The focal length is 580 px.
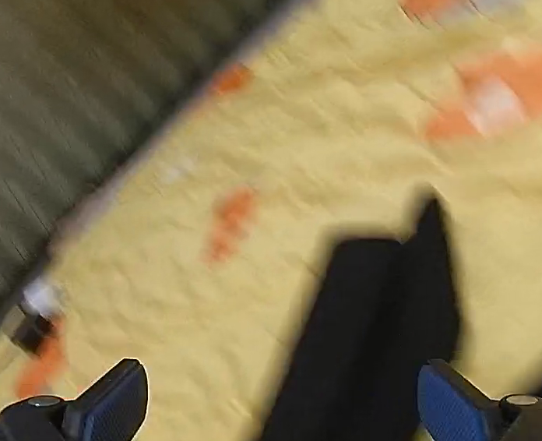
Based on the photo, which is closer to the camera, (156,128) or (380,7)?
(380,7)

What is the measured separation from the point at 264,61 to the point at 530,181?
0.582m

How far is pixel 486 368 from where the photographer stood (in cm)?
20.4

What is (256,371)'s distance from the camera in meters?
0.298

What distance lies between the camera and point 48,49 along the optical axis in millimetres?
1108

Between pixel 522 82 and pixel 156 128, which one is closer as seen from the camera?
pixel 522 82

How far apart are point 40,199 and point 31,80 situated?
247 millimetres

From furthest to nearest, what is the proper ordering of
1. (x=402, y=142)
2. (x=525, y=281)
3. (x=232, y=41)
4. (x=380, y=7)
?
1. (x=232, y=41)
2. (x=380, y=7)
3. (x=402, y=142)
4. (x=525, y=281)

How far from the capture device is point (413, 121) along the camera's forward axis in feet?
1.216

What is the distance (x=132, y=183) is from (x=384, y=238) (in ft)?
1.873

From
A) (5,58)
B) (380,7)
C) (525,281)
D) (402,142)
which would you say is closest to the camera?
(525,281)

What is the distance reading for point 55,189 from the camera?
45.41 inches

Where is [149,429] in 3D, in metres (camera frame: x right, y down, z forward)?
(-0.075, 0.127, 0.335)

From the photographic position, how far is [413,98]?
0.393 m

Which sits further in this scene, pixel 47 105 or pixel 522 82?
pixel 47 105

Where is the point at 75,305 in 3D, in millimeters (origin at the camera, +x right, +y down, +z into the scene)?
(-217, 91, 612)

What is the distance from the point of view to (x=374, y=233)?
304 mm

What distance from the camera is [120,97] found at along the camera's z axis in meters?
1.187

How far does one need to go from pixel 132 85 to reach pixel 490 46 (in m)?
0.950

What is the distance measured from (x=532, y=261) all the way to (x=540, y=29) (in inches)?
8.02

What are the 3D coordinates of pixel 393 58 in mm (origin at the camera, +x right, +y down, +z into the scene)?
(103, -138, 471)

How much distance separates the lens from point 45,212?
1152 millimetres

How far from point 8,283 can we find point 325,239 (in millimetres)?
994
